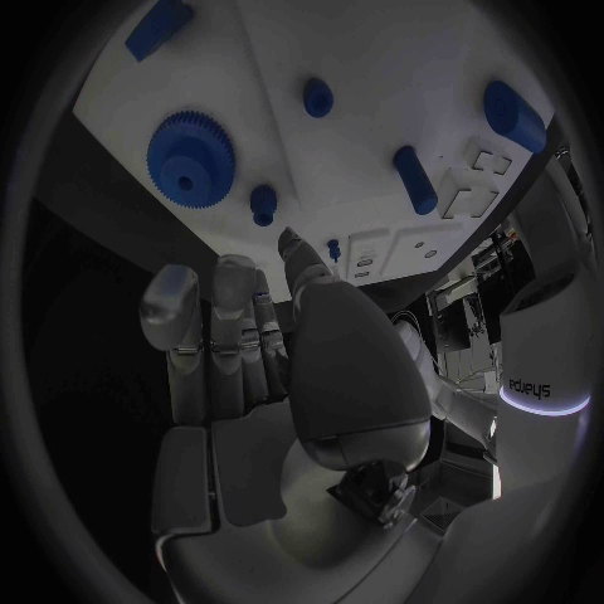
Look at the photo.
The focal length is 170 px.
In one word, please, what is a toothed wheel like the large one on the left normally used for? Transmission
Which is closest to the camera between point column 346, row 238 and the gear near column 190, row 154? the gear near column 190, row 154
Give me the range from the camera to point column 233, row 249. 0.188m
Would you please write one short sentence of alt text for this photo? A grey robotic hand reaches toward blue parts on a white surface.
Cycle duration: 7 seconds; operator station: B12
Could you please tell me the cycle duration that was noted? 7 seconds
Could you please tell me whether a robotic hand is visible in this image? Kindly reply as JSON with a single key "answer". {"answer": "yes"}
